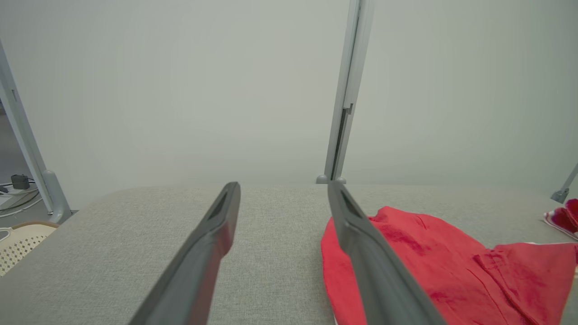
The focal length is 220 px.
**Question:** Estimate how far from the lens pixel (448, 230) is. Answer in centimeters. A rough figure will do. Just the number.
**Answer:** 29

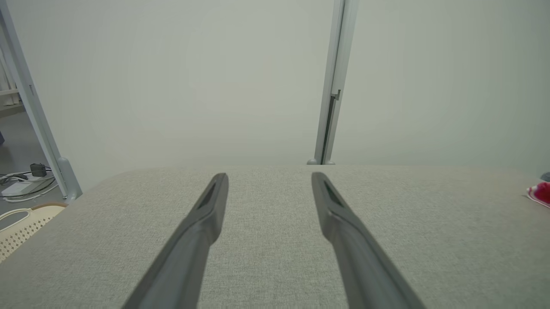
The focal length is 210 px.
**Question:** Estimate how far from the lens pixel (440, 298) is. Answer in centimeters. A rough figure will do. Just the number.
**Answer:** 21

